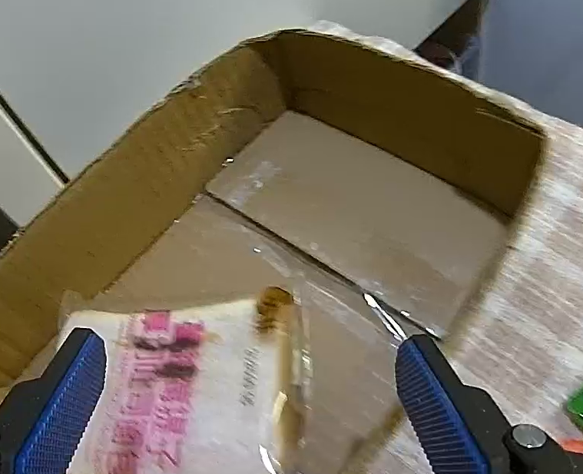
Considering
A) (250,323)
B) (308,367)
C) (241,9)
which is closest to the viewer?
(250,323)

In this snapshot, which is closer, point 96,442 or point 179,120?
point 96,442

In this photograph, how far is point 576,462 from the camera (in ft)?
0.22

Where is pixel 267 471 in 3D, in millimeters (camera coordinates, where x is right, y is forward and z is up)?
(-6, 144, -78)

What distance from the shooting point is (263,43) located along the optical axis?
243 mm

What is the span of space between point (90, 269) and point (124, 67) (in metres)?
0.12

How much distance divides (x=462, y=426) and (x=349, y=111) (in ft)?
0.68

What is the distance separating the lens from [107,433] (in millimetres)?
161

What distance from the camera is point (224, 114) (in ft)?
0.83

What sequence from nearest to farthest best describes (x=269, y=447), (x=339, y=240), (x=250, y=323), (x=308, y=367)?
(x=269, y=447), (x=250, y=323), (x=308, y=367), (x=339, y=240)

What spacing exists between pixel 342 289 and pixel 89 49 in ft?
0.62

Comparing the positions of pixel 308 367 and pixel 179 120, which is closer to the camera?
pixel 308 367

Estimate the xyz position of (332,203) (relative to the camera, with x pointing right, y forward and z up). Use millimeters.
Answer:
(21, 243, 17)

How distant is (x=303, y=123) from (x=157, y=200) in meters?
0.10

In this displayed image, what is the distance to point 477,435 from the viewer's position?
0.243ft

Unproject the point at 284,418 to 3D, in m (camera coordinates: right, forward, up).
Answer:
(-0.001, 0.157, -0.063)

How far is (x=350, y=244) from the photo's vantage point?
227 mm

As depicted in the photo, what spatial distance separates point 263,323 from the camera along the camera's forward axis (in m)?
0.18

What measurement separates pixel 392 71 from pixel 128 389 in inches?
7.26

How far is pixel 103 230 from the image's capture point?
0.740 ft

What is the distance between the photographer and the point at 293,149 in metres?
0.27

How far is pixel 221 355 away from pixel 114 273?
0.10m

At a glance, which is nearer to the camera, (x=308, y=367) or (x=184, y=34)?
(x=308, y=367)
